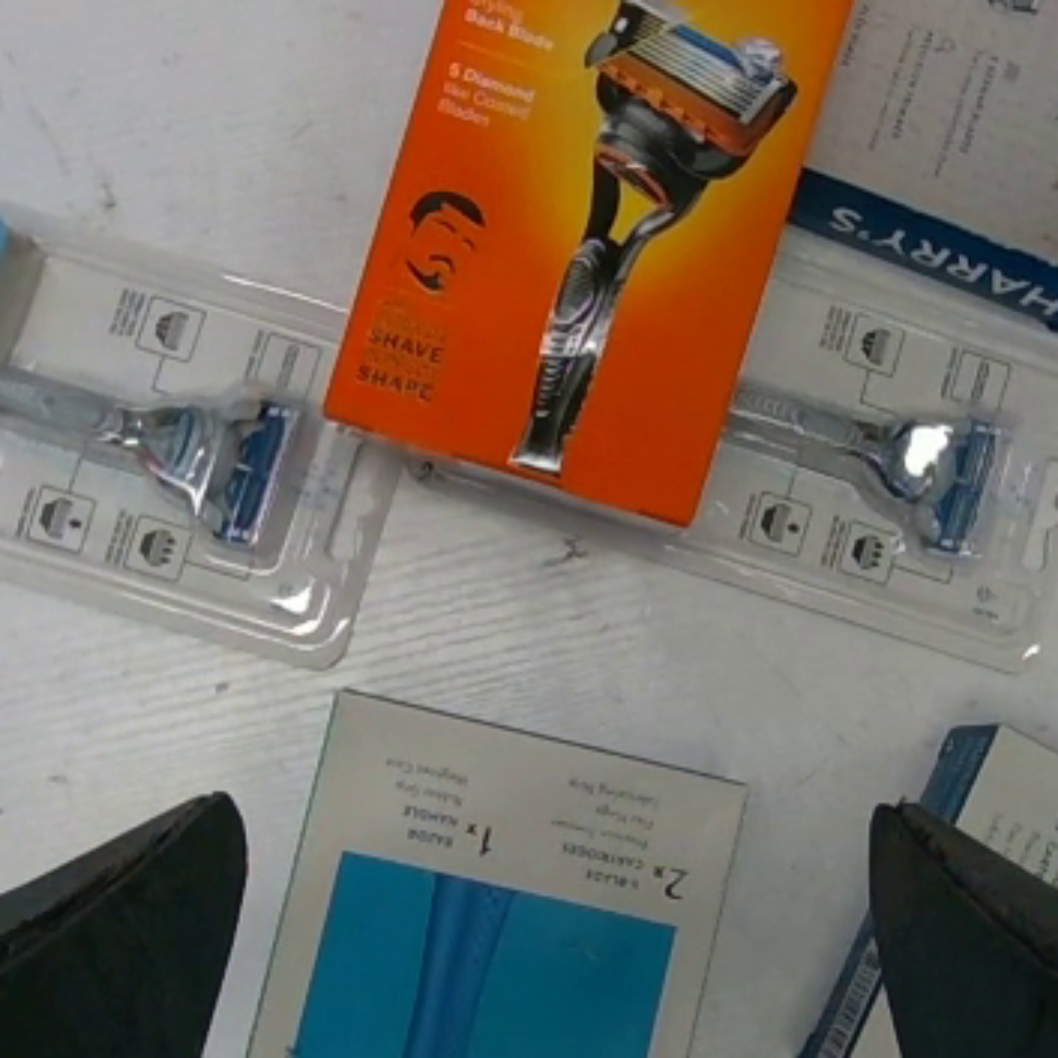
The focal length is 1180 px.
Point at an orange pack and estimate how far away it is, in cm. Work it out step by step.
Location: (615, 109)
Edge pixels: (409, 130), (776, 242)
Apparent span = sqrt((776 - 409)^2 + (242 - 130)^2) = 384 px
Physical span ≈ 9.7 cm
Depth = focal length * physical span / apparent span = 1180 * 9.7 / 384 = 29.8 cm
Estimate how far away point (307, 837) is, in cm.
30.3
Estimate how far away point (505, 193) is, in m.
0.298
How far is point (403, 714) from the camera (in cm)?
30.8
